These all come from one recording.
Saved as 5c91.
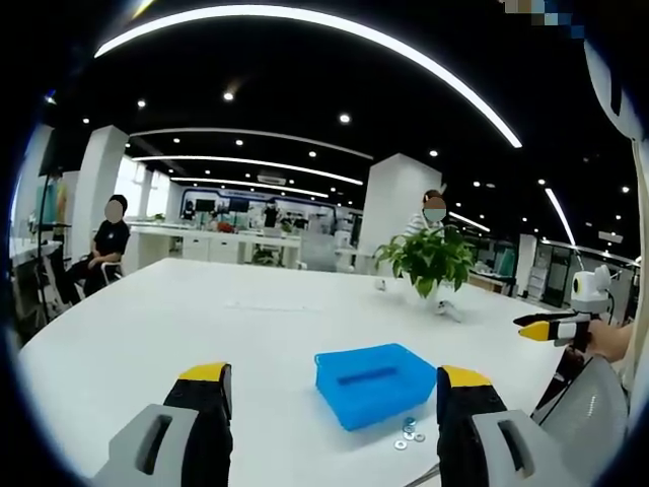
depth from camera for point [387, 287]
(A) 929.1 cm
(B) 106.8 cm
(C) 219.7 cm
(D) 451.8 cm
B

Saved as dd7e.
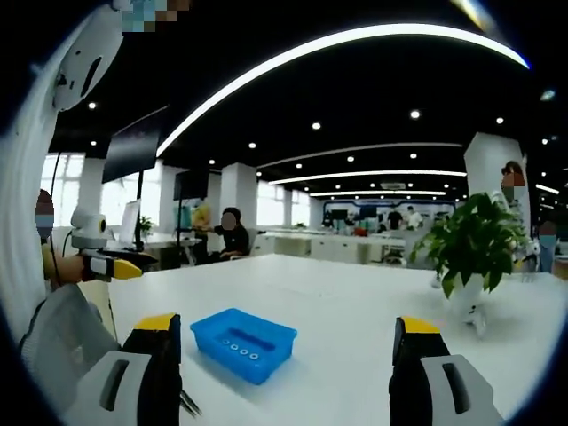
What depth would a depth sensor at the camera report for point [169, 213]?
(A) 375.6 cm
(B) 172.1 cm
A

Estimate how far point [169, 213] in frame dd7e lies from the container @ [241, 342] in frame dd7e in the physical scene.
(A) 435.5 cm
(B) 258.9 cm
A

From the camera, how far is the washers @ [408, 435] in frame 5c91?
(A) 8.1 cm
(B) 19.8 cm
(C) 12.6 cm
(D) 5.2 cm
B

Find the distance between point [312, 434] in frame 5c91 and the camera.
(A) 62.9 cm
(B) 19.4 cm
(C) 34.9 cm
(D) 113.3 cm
B

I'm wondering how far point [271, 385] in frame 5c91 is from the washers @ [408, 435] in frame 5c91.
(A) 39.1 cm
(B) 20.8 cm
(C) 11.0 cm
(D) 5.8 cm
B

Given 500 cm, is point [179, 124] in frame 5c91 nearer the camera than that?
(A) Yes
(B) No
A

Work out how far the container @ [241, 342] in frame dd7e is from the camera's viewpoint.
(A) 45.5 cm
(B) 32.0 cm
B

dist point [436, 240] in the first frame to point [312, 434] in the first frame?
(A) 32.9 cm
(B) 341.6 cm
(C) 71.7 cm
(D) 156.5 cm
C

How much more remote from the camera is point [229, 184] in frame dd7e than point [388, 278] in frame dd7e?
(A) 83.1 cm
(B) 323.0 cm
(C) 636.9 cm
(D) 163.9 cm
B

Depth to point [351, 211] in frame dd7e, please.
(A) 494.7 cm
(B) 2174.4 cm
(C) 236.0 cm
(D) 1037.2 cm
A

